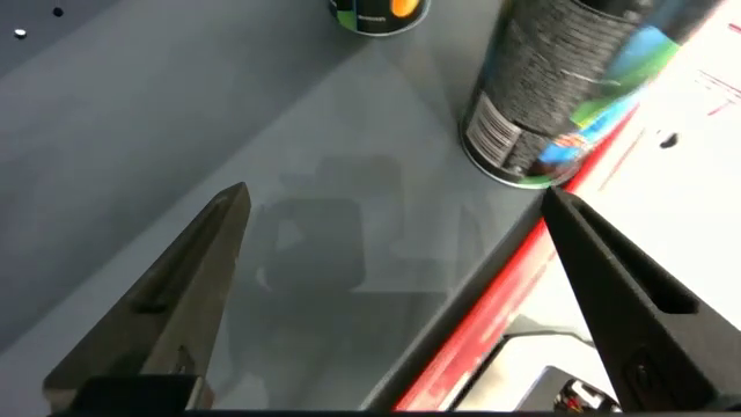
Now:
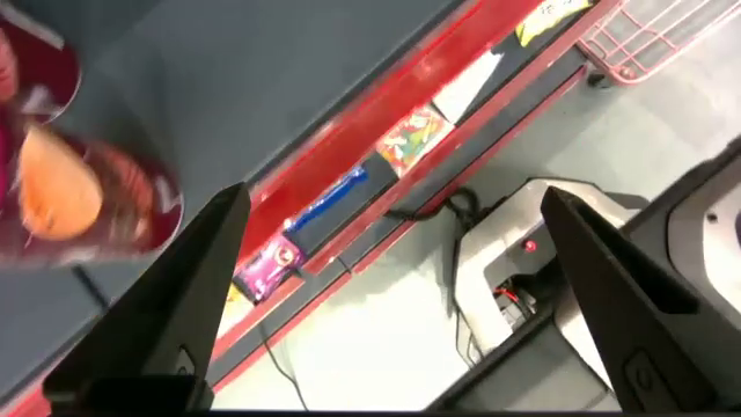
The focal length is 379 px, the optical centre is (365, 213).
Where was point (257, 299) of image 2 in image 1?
out of view
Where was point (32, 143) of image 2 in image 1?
out of view
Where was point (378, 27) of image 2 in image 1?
[333, 370]
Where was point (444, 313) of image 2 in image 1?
out of view
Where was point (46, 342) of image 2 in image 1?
out of view
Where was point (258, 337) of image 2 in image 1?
out of view
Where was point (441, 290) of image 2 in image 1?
out of view
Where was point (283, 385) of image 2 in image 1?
out of view
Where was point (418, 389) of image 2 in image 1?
out of view
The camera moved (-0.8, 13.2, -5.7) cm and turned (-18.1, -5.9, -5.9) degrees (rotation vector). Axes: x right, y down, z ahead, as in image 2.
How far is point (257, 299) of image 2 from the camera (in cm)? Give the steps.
Same point in image 1: out of view, so can't triangulate
Estimated depth ~ 66.7 cm
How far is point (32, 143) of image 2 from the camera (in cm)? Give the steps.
Same point in image 1: out of view, so can't triangulate
Estimated depth ~ 15.0 cm
